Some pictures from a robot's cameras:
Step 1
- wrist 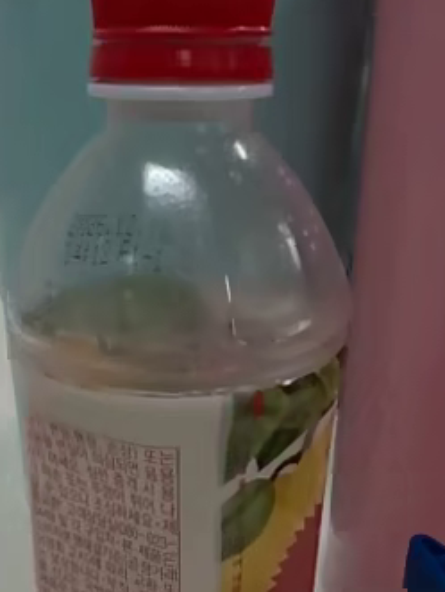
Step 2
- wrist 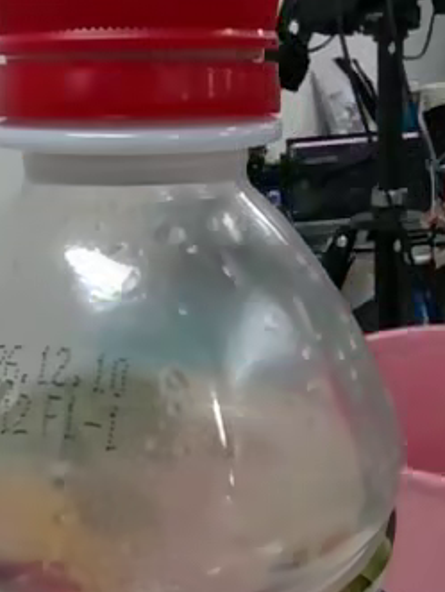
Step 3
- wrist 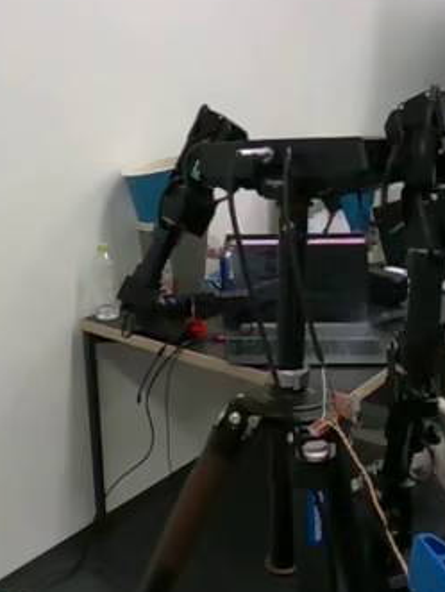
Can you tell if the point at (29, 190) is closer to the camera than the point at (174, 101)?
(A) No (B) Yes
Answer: B
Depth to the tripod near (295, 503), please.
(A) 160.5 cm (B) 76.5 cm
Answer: B
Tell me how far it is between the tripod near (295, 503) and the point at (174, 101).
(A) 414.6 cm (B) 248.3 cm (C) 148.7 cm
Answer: C
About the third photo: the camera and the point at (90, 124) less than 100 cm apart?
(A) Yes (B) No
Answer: B
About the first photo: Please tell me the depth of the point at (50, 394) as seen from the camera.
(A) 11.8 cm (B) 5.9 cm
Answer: A
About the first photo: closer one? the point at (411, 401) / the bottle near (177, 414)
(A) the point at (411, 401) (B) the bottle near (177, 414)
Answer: B
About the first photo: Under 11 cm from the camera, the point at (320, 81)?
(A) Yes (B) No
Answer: B
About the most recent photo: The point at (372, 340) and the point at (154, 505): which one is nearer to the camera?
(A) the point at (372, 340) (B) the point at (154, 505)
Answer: A
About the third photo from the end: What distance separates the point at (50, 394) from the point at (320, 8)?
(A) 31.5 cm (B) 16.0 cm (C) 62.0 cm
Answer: B
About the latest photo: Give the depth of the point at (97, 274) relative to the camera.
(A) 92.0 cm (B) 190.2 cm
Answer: B
